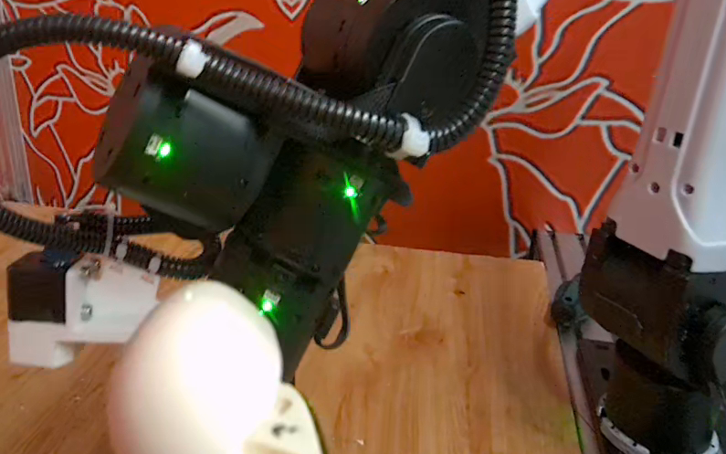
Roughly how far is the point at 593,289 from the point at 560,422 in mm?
109

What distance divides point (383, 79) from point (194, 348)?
0.188 m

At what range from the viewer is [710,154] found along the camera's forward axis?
37.7cm

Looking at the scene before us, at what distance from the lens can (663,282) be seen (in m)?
0.408

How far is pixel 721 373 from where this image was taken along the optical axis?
41.7 centimetres

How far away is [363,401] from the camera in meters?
0.506

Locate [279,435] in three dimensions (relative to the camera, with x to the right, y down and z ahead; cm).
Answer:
(-1.0, 2.2, 7.3)

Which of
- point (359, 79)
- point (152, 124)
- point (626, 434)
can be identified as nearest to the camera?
point (152, 124)

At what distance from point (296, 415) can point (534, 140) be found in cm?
70.6

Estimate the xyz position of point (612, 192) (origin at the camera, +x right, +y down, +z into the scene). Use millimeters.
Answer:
(269, -42, 760)

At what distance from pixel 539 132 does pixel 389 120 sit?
0.534 m

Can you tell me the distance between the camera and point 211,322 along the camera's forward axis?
7.6 centimetres

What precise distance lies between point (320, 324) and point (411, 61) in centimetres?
12.0

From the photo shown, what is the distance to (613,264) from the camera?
435mm

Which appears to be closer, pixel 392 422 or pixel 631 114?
pixel 392 422

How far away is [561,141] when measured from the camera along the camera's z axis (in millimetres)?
743

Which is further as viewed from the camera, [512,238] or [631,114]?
[512,238]

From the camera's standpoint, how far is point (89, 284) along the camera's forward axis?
27.3 centimetres

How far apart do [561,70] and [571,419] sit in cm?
35.9

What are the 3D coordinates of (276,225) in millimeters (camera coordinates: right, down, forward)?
(-39, -2, 262)

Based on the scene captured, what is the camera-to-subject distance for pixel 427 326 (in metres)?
0.598

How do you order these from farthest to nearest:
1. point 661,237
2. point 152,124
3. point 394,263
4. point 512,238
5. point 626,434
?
point 512,238 > point 394,263 > point 626,434 > point 661,237 > point 152,124

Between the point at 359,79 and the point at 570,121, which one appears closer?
the point at 359,79
